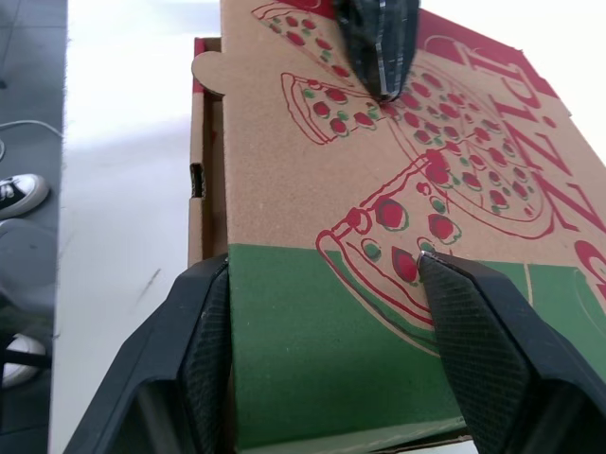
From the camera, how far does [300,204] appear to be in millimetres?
107

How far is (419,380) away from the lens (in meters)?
0.089

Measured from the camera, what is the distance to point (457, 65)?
198 mm

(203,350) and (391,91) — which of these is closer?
(203,350)

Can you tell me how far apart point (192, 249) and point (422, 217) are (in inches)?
2.95

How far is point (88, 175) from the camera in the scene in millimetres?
213

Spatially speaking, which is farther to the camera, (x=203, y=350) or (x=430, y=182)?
(x=430, y=182)

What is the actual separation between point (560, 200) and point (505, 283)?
0.112 metres

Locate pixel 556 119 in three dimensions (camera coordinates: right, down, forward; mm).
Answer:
(141, -61, 206)

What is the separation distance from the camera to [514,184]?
0.514 feet

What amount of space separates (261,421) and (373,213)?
0.224 feet

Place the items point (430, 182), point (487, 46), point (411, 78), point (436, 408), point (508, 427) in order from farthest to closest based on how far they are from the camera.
point (487, 46), point (411, 78), point (430, 182), point (436, 408), point (508, 427)

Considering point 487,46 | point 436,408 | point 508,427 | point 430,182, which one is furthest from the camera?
point 487,46

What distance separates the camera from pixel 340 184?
11.8 cm

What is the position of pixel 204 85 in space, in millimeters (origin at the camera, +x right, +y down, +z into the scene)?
(-33, -46, 120)

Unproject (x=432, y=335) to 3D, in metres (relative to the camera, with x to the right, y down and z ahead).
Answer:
(0.034, 0.028, 0.098)

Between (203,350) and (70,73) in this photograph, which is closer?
(203,350)

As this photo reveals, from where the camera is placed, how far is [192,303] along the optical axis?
0.075 meters

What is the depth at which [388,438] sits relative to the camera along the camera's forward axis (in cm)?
8.1

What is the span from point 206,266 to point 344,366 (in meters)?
0.040

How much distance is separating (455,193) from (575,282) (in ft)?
0.182

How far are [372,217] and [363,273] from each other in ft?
0.079

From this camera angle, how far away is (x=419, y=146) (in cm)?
14.6
